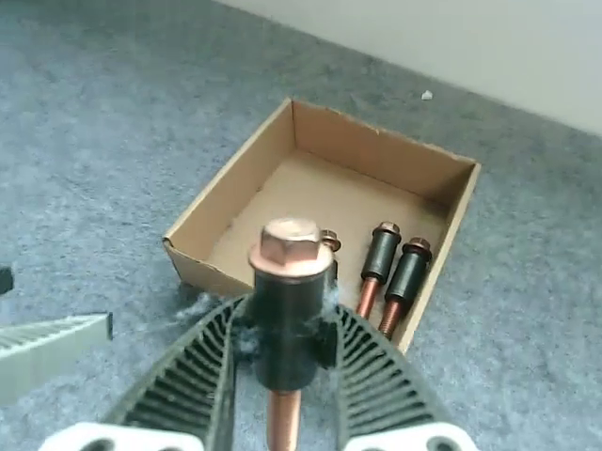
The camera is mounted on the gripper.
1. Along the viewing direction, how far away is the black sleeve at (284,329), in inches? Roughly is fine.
About 4 inches.
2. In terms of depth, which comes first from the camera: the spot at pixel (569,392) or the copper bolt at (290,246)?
the copper bolt at (290,246)
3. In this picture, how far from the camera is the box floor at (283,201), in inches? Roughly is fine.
Depth: 13 inches.
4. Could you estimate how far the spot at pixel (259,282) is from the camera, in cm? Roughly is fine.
It's roughly 11 centimetres from the lens.
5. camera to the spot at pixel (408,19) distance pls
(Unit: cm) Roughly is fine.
Depth: 40 centimetres.
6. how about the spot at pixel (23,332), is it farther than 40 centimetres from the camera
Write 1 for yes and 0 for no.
0
